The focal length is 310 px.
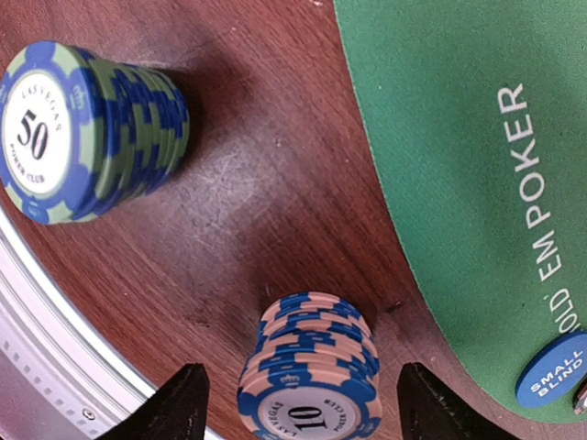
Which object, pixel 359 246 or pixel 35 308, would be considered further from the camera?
pixel 35 308

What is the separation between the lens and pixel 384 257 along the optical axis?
0.312 ft

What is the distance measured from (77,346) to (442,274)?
0.576 feet

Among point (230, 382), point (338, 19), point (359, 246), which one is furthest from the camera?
point (230, 382)

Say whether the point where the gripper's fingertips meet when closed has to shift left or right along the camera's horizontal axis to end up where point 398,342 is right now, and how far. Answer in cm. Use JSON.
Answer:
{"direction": "right", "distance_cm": 3.6}

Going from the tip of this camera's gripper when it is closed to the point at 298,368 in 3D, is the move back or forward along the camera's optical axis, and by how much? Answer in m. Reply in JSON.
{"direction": "back", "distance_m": 0.024}

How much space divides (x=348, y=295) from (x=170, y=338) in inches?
3.00

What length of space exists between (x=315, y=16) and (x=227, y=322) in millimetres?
106

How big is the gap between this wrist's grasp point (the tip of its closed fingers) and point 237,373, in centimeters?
3.9

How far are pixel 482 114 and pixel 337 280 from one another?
0.069 m

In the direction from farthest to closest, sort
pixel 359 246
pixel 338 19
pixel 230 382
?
pixel 230 382
pixel 359 246
pixel 338 19

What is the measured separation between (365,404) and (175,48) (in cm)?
11.5

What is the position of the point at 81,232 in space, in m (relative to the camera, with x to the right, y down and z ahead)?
(-0.088, 0.006, 0.105)

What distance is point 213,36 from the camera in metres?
0.079

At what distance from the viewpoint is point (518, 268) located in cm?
8.9

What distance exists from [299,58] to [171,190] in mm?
57

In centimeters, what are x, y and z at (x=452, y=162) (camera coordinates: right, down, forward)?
(4.5, -1.6, 8.2)

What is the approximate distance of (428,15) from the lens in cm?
6.9

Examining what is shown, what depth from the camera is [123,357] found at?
125 mm

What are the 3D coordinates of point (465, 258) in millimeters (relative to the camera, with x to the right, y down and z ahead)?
(54, 13, 90)

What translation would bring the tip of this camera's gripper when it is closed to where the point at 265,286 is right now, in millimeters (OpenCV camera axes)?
(-13, -32, 10)

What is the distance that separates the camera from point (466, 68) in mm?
72

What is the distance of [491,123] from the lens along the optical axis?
0.250 ft

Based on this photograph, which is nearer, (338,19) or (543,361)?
(338,19)

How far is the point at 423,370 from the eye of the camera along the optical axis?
8.1cm

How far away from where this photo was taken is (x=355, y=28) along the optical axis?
2.87 inches
